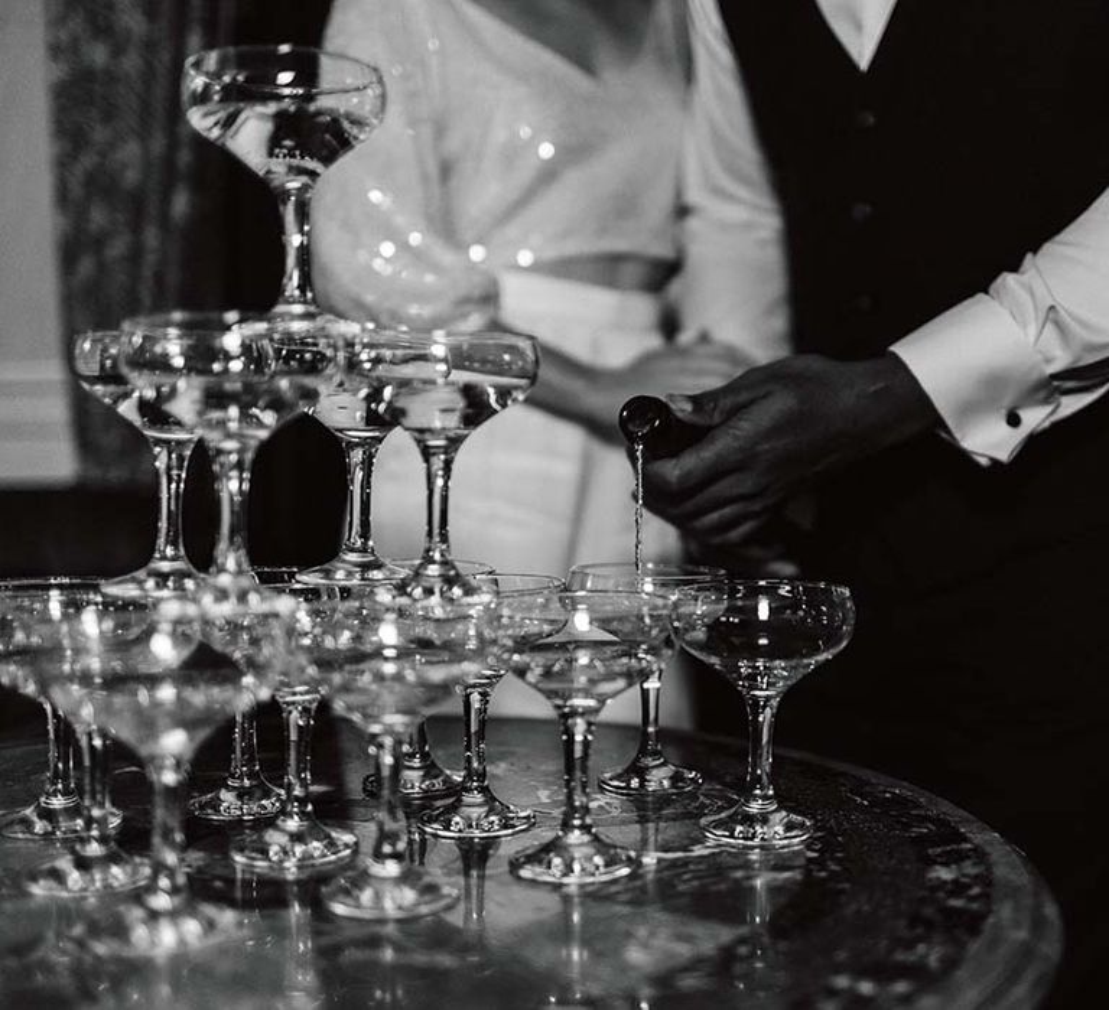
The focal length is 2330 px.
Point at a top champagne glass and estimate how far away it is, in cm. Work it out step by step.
Location: (285, 129)
Edge pixels: (267, 48), (316, 310)
Span in pixels = sqrt((316 - 267)^2 + (310 - 48)^2) = 267 px
Real span ≈ 12.3 cm
Depth = focal length * real span / span in pixels = 2330 * 12.3 / 267 = 107.3 cm
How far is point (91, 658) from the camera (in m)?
0.93
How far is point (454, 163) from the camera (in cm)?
156.8
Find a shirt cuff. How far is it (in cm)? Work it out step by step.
Location: (981, 377)
Edge pixels: (937, 316), (1024, 442)
Span in pixels = sqrt((1024 - 937)^2 + (442 - 316)^2) = 153 px
Real span ≈ 8.8 cm
Depth = focal length * real span / span in pixels = 2330 * 8.8 / 153 = 134.0 cm
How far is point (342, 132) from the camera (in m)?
1.08
